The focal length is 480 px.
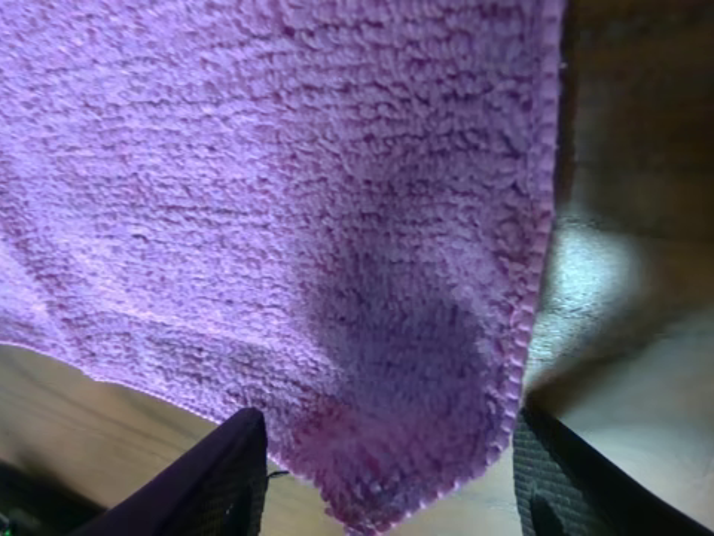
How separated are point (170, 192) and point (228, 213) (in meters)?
0.01

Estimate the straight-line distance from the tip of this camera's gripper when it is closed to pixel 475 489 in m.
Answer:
0.04

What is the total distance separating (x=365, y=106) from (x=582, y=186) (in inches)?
1.27

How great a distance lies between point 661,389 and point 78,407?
241 millimetres

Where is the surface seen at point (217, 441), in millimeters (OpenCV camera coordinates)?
(-22, 28, 79)

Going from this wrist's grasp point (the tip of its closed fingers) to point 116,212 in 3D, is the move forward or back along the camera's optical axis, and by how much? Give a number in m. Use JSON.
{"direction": "forward", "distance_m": 0.020}

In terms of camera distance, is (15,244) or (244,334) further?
(15,244)

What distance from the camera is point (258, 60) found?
0.245 ft

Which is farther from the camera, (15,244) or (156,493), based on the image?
(15,244)

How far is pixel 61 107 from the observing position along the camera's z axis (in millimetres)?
105

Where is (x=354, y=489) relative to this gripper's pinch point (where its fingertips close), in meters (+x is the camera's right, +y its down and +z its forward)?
(-0.006, 0.011, 0.005)

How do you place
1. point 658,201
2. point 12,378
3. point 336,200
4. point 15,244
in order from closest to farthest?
point 658,201, point 336,200, point 15,244, point 12,378

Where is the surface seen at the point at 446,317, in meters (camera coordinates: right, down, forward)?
(0.015, 0.008, 0.082)

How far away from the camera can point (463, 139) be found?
2.58 inches

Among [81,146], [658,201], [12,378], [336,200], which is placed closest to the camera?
[658,201]

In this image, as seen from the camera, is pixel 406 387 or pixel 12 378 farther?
pixel 12 378

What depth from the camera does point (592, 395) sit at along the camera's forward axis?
0.267ft

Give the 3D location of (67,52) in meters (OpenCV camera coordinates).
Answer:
(-0.055, -0.041, 0.095)

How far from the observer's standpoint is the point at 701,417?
0.07 meters

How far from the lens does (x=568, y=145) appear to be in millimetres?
60

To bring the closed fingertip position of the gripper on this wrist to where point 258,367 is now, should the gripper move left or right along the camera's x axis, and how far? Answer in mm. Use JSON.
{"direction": "left", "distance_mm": 30}

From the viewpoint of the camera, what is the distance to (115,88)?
0.309 ft

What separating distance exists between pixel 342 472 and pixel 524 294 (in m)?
0.06

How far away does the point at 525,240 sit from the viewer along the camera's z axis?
6.8cm

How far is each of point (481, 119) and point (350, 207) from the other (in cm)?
2.7

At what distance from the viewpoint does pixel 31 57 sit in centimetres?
10.1
